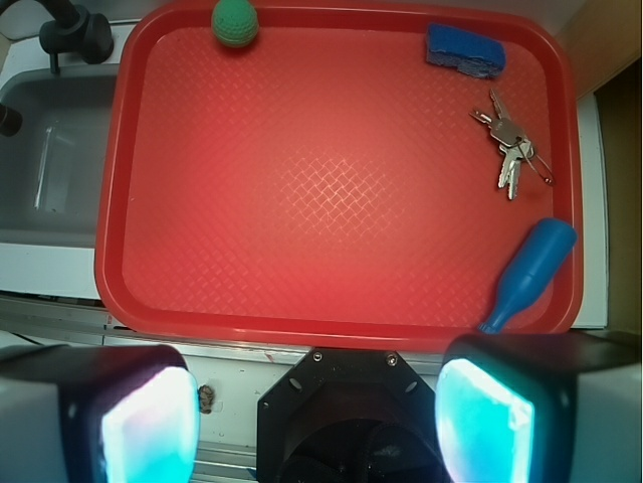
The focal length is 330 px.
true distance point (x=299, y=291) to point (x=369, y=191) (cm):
11.0
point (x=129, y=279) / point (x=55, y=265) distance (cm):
9.4
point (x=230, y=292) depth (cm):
29.6
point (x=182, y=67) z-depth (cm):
31.6
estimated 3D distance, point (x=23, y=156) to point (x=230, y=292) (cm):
27.8
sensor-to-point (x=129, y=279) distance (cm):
29.8
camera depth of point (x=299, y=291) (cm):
29.5
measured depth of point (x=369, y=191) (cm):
30.4
